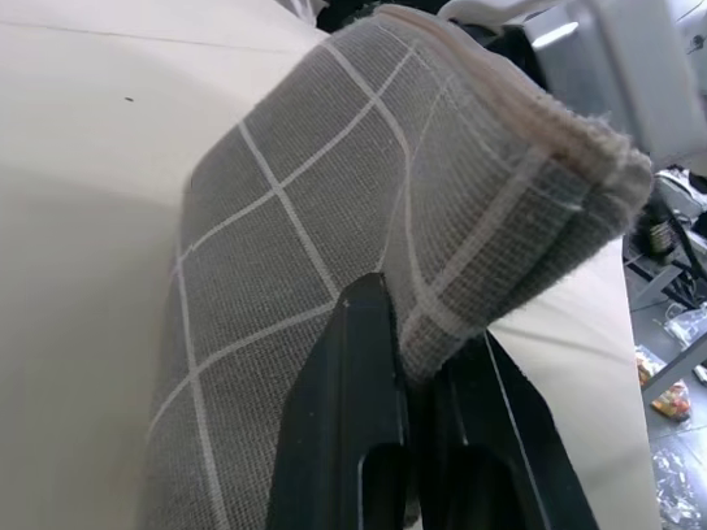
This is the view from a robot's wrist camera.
Prompt: Looking at this photo, what's the depth of the spot at (413, 61)?
Response: Depth: 11.5 cm.

Prompt: Estimate depth: the spot at (434, 365).
Response: Around 6.5 cm.

Prompt: Along the viewing direction, how far away is the spot at (259, 147)?
Response: Maybe 15.6 cm.

Prompt: Length of the straight line joining the spot at (434, 365) and the spot at (333, 286)?
Response: The distance is about 4.6 cm.

